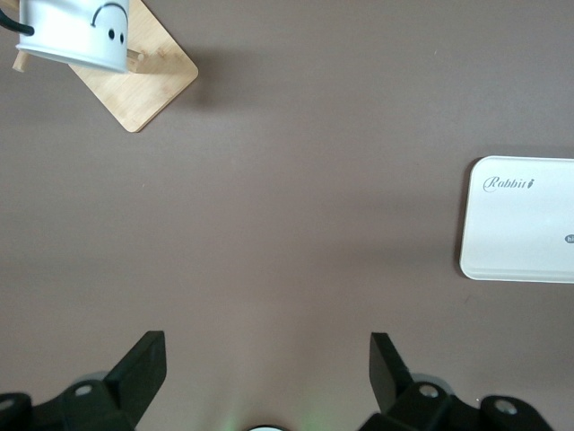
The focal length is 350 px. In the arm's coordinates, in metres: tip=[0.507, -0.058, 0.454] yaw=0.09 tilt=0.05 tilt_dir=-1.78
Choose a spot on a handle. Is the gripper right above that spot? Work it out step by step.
Handle: at (22, 29)
Going straight down, the gripper lands at: (288, 218)
Gap right in the image ≈ -0.207 m
Gap up in the image ≈ 0.204 m
Image right, in the arm's axes = (cos(yaw), sin(yaw)) = (cos(0.09), sin(0.09)) = (0.996, 0.090)
Image up, in the arm's axes = (-sin(yaw), cos(yaw)) = (-0.090, 0.996)
Move = gap right · image right + gap up · image up = -0.207 · (0.996, 0.090) + 0.204 · (-0.090, 0.996) = (-0.225, 0.185) m
Target = tip + move = (0.507, -0.058) + (-0.225, 0.185) = (0.282, 0.127) m
Length of the move = √((-0.225)² + 0.185²) = 0.291 m
Lined up (within 0.02 m)? 0.291 ≥ 0.02, so no
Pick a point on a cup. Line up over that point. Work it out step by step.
Cup: at (73, 31)
Going straight down, the gripper lands at: (288, 218)
Gap right in the image ≈ -0.176 m
Gap up in the image ≈ 0.208 m
Image right, in the arm's axes = (cos(yaw), sin(yaw)) = (cos(0.09), sin(0.09)) = (0.996, 0.090)
Image up, in the arm's axes = (-sin(yaw), cos(yaw)) = (-0.090, 0.996)
Move = gap right · image right + gap up · image up = -0.176 · (0.996, 0.090) + 0.208 · (-0.090, 0.996) = (-0.194, 0.191) m
Target = tip + move = (0.507, -0.058) + (-0.194, 0.191) = (0.313, 0.133) m
Length of the move = √((-0.194)² + 0.191²) = 0.272 m
Lined up already (within 0.02 m)? 0.272 ≥ 0.02, so no
